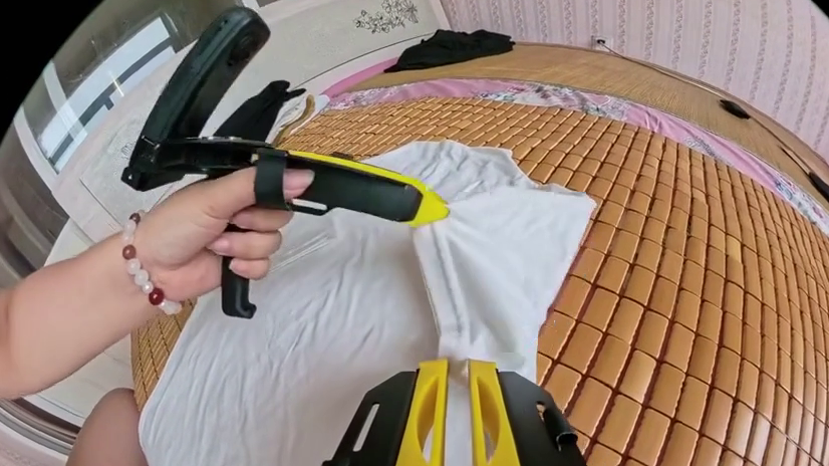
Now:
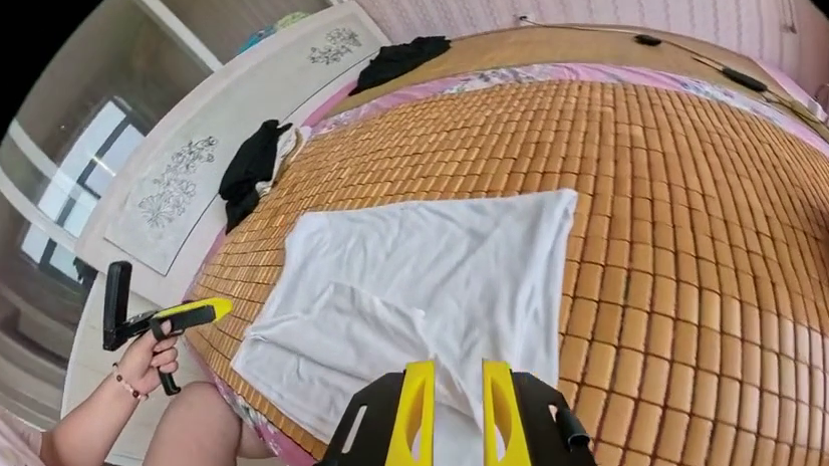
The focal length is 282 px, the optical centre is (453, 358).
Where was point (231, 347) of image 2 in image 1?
[153, 377]
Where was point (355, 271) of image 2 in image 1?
[277, 365]
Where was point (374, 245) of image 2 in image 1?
[310, 329]
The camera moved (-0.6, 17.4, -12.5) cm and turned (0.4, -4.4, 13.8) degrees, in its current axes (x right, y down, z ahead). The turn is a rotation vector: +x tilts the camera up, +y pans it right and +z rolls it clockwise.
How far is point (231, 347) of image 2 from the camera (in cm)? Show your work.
Match in image 1: (153, 377)
Lens distortion: too large to triangulate
Depth ≈ 47.3 cm
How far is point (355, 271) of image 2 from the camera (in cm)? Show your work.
Match in image 1: (277, 365)
Lens distortion: too large to triangulate
Depth ≈ 38.6 cm
